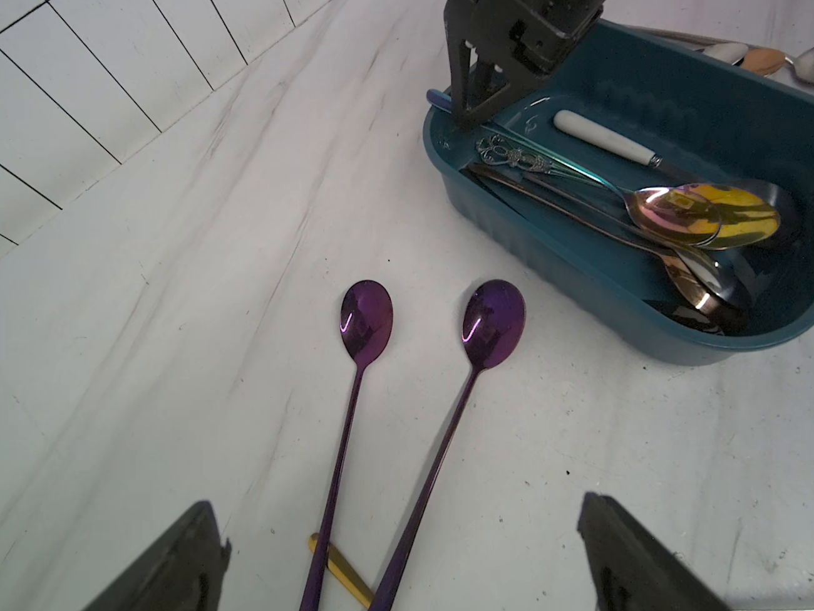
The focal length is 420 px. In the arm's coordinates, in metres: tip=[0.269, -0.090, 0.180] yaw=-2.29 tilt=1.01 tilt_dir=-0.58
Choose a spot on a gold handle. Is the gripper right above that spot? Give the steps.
Gold handle: pixel (342, 570)
Spot straight below the gripper: (452, 528)
Gap right in the image ≈ -0.063 m
Gap up in the image ≈ -0.019 m
Image right, in the arm's axes = (cos(yaw), sin(yaw)) = (cos(-2.29), sin(-2.29)) = (-0.659, -0.752)
Image up, in the arm's axes = (-sin(yaw), cos(yaw)) = (0.752, -0.659)
Move = gap right × image right + gap up × image up = -0.063 × (-0.659, -0.752) + (-0.019) × (0.752, -0.659) = (0.027, 0.060) m
Goal = tip + move = (0.269, -0.090) + (0.027, 0.060) = (0.296, -0.030) m
Length of the move = √(0.027² + 0.060²) = 0.066 m
Lined up (within 0.02 m)? 0.066 ≥ 0.02, so no
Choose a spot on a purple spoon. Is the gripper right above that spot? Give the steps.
Purple spoon: pixel (493, 323)
Spot straight below the gripper: (452, 528)
Gap right in the image ≈ 0.034 m
Gap up in the image ≈ 0.103 m
Image right, in the arm's axes = (cos(yaw), sin(yaw)) = (cos(-2.29), sin(-2.29)) = (-0.659, -0.752)
Image up, in the arm's axes = (-sin(yaw), cos(yaw)) = (0.752, -0.659)
Move = gap right × image right + gap up × image up = 0.034 × (-0.659, -0.752) + 0.103 × (0.752, -0.659) = (0.055, -0.093) m
Goal = tip + move = (0.269, -0.090) + (0.055, -0.093) = (0.324, -0.183) m
Length of the move = √(0.055² + (-0.093)²) = 0.108 m
Lined up (within 0.02 m)? 0.108 ≥ 0.02, so no
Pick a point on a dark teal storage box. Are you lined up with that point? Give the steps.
Dark teal storage box: pixel (731, 124)
Spot straight below the gripper: (452, 528)
Gap right in the image ≈ 0.190 m
Gap up in the image ≈ 0.201 m
Image right, in the arm's axes = (cos(yaw), sin(yaw)) = (cos(-2.29), sin(-2.29)) = (-0.659, -0.752)
Image up, in the arm's axes = (-sin(yaw), cos(yaw)) = (0.752, -0.659)
Move = gap right × image right + gap up × image up = 0.190 × (-0.659, -0.752) + 0.201 × (0.752, -0.659) = (0.026, -0.275) m
Goal = tip + move = (0.269, -0.090) + (0.026, -0.275) = (0.295, -0.365) m
Length of the move = √(0.026² + (-0.275)²) = 0.276 m
Lined up (within 0.02 m)? 0.276 ≥ 0.02, so no
